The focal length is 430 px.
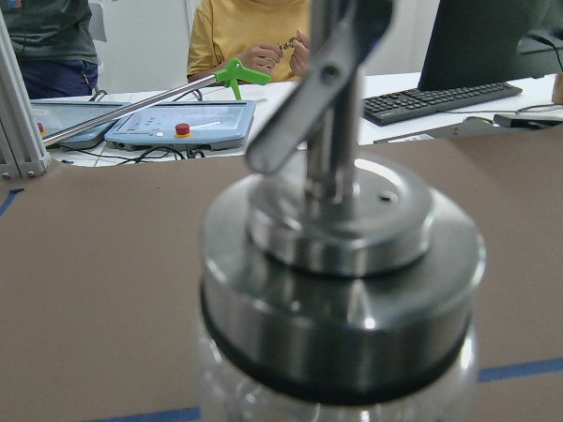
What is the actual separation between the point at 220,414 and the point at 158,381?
0.145 m

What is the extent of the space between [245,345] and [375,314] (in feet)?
0.157

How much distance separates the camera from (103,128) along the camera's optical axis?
3.010 feet

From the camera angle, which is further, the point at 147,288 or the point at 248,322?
the point at 147,288

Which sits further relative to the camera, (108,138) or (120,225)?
(108,138)

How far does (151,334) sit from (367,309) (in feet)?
0.848

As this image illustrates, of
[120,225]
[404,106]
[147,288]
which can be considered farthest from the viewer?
[404,106]

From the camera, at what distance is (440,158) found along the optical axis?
1.970 feet

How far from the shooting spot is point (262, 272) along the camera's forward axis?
153mm

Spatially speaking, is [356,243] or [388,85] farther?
[388,85]

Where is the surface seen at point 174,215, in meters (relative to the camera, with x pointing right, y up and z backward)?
(-0.125, -0.005, -0.501)

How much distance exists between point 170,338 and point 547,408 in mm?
274

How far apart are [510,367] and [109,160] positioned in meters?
0.764

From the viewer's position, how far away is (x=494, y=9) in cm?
69.1

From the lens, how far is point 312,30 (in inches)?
5.26

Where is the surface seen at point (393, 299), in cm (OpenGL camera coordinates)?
(3.7, -3.0, -14.5)

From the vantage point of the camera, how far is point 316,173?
15.2 cm

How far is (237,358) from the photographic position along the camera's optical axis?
16.1cm

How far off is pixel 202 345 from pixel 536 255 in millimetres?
369

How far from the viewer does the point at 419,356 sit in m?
0.152

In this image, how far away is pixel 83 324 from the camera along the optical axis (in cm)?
36.3

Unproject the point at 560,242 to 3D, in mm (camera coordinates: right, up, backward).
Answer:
(280, -32, -438)

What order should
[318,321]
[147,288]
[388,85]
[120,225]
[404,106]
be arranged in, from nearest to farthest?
[318,321] → [147,288] → [120,225] → [404,106] → [388,85]
